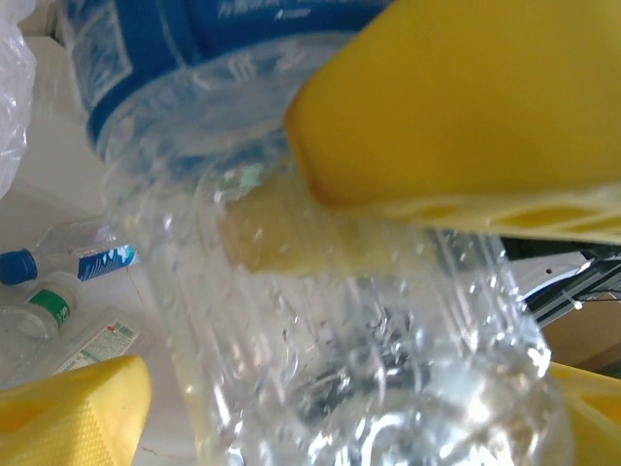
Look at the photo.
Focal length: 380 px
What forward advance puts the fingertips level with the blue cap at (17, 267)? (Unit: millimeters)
The blue cap at (17, 267): 223 mm.
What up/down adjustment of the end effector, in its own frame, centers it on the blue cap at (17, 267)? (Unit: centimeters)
You'd move 10.4 cm down.
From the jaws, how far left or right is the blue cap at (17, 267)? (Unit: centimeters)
Maybe 26.8 cm left.
